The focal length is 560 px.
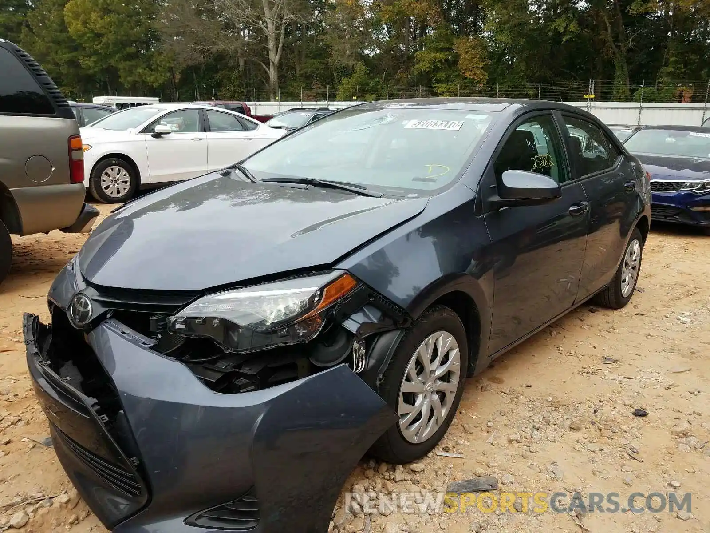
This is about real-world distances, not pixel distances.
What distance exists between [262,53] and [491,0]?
761 inches

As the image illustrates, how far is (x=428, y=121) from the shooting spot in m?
3.29

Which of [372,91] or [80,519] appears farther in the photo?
[372,91]

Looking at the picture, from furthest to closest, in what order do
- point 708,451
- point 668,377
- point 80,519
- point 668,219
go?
point 668,219 → point 668,377 → point 708,451 → point 80,519

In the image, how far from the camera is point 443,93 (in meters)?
34.8

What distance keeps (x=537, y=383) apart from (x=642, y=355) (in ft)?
3.25

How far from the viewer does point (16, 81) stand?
4.24m

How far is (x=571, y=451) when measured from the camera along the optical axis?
2.73 meters

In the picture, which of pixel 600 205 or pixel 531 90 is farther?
pixel 531 90

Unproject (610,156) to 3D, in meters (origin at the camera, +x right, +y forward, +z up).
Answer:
(1.93, 4.26, 0.83)

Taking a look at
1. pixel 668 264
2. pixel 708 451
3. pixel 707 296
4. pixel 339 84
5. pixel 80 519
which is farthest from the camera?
pixel 339 84

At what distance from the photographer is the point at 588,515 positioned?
232 centimetres

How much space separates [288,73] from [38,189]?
1776 inches

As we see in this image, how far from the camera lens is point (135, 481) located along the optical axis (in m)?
1.76

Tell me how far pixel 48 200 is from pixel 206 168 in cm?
518

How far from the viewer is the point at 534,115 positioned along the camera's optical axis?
11.1 ft

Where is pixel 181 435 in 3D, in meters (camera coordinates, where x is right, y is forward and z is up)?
(-0.52, 1.70, -0.51)

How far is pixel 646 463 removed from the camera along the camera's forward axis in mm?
2670

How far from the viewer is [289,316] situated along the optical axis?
6.17ft

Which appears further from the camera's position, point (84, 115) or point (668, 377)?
point (84, 115)

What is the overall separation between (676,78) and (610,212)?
1292 inches

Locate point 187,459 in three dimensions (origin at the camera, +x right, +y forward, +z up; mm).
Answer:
(-504, 1694, -578)

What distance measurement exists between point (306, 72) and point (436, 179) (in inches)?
1764
